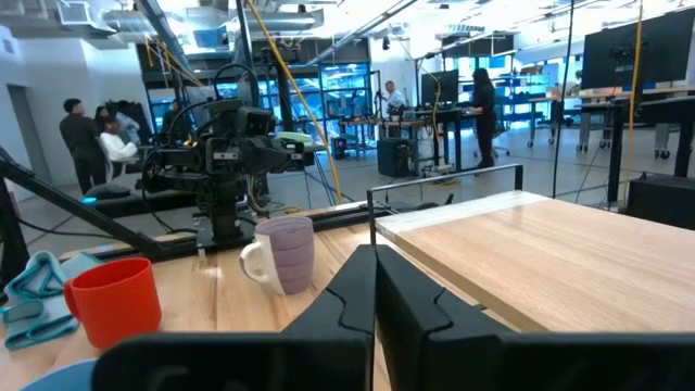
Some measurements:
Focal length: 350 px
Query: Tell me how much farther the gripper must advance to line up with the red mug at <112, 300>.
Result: The red mug at <112, 300> lies ahead of the gripper tips, along the gripper axis, by 24 cm.
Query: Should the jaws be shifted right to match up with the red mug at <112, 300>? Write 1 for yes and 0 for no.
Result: 0
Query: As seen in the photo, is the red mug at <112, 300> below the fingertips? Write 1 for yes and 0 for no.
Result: 1.
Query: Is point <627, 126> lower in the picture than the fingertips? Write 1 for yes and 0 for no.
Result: 0.
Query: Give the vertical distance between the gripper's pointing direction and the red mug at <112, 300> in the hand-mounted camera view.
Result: Seen from the wrist camera, the red mug at <112, 300> sits off the gripper axis vertically, at 20 cm down.
